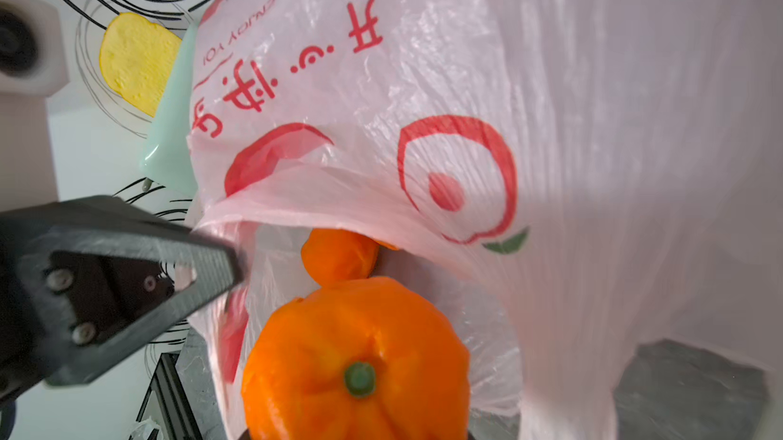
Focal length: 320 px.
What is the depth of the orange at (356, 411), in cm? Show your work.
Physical span: about 5.1 cm
Opposite edges: (245, 411), (467, 411)
Span in the image = 467 - 245 = 222 px
Distance from the camera = focal length * physical span / span in the image = 320 * 5.1 / 222 = 7.4 cm
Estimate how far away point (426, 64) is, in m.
0.11
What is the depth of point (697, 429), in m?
0.15
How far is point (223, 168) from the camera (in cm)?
17.0
